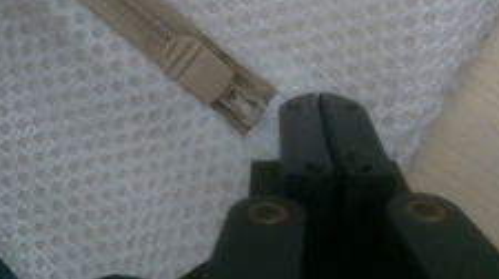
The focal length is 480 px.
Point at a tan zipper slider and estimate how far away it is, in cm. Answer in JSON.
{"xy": [194, 67], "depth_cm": 11.1}
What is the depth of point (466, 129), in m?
0.109
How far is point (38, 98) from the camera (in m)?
0.117
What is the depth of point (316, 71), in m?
0.105
